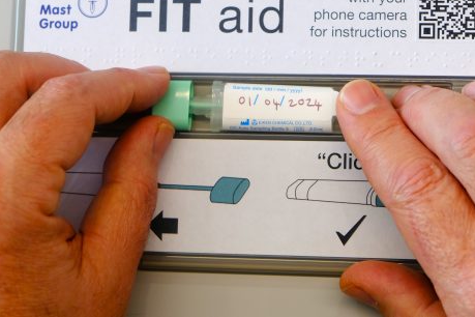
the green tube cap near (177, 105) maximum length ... 2.1 cm
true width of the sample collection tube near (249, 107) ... 1.9 cm
